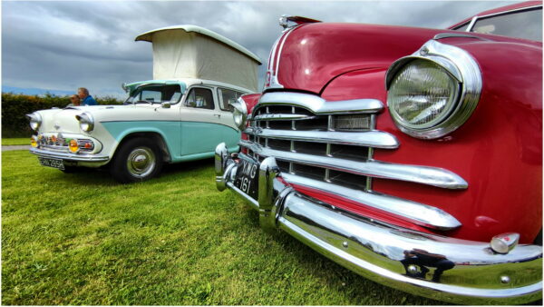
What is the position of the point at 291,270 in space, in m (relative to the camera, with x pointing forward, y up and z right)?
(1.65, -0.74, 0.12)

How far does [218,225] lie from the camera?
7.43 ft

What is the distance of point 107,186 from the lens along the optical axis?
11.3 ft

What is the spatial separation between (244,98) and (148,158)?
2159 millimetres

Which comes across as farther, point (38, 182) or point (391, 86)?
point (38, 182)

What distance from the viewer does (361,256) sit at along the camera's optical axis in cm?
104

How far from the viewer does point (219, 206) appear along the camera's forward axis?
2.71 meters

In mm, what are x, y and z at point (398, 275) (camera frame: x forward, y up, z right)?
(945, -441, 457)

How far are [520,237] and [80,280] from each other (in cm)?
218

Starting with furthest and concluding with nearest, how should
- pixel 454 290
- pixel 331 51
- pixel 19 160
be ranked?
pixel 19 160 → pixel 331 51 → pixel 454 290

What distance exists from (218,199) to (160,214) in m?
0.64

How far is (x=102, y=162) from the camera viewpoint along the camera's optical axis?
10.8ft

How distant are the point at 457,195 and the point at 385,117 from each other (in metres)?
0.43

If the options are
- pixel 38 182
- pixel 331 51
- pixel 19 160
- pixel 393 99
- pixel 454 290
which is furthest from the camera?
pixel 19 160

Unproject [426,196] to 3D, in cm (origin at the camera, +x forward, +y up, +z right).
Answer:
(109, -18, 64)

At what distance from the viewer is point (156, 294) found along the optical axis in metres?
1.45

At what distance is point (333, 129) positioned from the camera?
1410mm

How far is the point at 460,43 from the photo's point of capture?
1.09 m

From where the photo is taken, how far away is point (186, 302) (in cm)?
140

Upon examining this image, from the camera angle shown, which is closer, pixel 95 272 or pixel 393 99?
pixel 393 99

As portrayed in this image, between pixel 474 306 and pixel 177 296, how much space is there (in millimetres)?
1369

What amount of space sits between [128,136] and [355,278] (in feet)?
11.2

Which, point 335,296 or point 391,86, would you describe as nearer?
point 391,86
